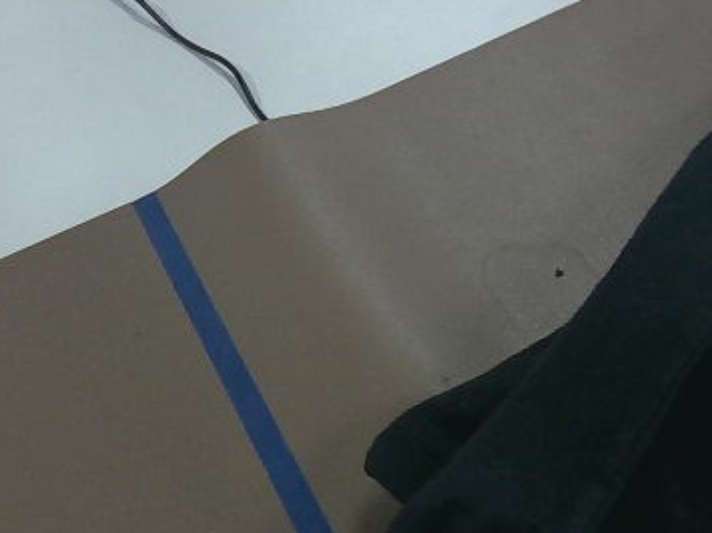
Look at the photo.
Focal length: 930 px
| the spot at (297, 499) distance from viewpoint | 30.2cm |
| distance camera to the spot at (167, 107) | 55.3cm |
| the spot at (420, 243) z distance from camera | 35.3cm |
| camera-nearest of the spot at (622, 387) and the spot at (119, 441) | the spot at (622, 387) |
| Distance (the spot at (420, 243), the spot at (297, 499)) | 10.8cm |
